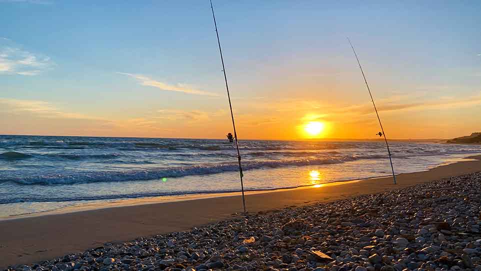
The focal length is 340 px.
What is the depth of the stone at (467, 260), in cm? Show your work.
Edge pixels: (464, 253), (469, 268)
Real size: about 13.9 cm
Apparent size = sqrt((469 - 464)^2 + (268 - 253)^2) = 16 px
Distance from the camera = focal length * real size / apparent size = 340 * 13.9 / 16 = 295.4 cm
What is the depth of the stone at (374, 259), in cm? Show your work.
Edge pixels: (367, 258), (381, 258)
Real size: about 13.7 cm
Apparent size = 381 - 367 = 14 px
Distance from the camera = focal length * real size / apparent size = 340 * 13.7 / 14 = 332.7 cm
